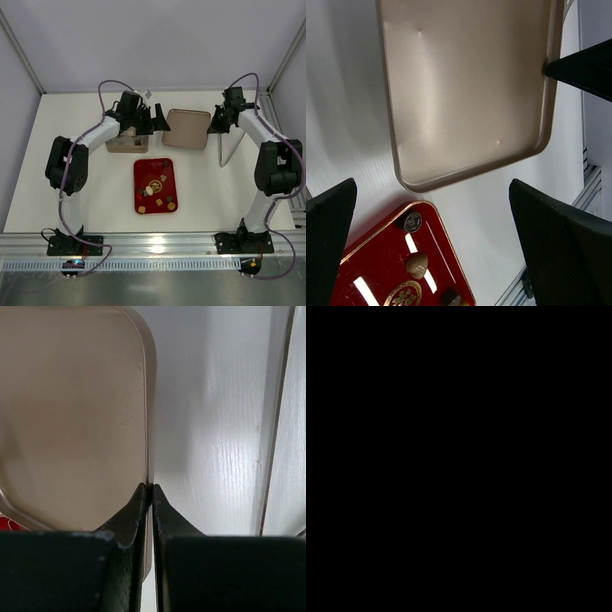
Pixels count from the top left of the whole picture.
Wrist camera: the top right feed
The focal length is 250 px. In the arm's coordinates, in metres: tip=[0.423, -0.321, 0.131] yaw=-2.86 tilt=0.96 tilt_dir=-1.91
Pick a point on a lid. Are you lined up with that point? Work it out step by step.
Lid: pixel (469, 89)
Spot straight below the gripper: (357, 160)
Offset right in the image ≈ 0.073 m
Offset up in the image ≈ 0.063 m
Image right, in the arm's axes = (cos(yaw), sin(yaw)) = (cos(-2.86), sin(-2.86)) = (-0.961, -0.278)
Image up, in the arm's axes = (-sin(yaw), cos(yaw)) = (0.278, -0.961)
Move = offset right × image right + offset up × image up = 0.073 × (-0.961, -0.278) + 0.063 × (0.278, -0.961) = (-0.053, -0.081) m
New position = tip + move = (0.423, -0.321) + (-0.053, -0.081) = (0.370, -0.402) m
Length of the move = √((-0.053)² + (-0.081)²) = 0.097 m
Lined up (within 0.02 m)? 0.097 ≥ 0.02, so no
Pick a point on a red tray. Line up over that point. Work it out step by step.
Red tray: pixel (376, 271)
Spot straight below the gripper: (357, 160)
Offset right in the image ≈ 0.017 m
Offset up in the image ≈ -0.124 m
Image right, in the arm's axes = (cos(yaw), sin(yaw)) = (cos(-2.86), sin(-2.86)) = (-0.961, -0.278)
Image up, in the arm's axes = (-sin(yaw), cos(yaw)) = (0.278, -0.961)
Move = offset right × image right + offset up × image up = 0.017 × (-0.961, -0.278) + (-0.124) × (0.278, -0.961) = (-0.051, 0.114) m
New position = tip + move = (0.423, -0.321) + (-0.051, 0.114) = (0.372, -0.207) m
Length of the move = √((-0.051)² + 0.114²) = 0.125 m
Lined up before the move (within 0.02 m)? 0.125 ≥ 0.02, so no
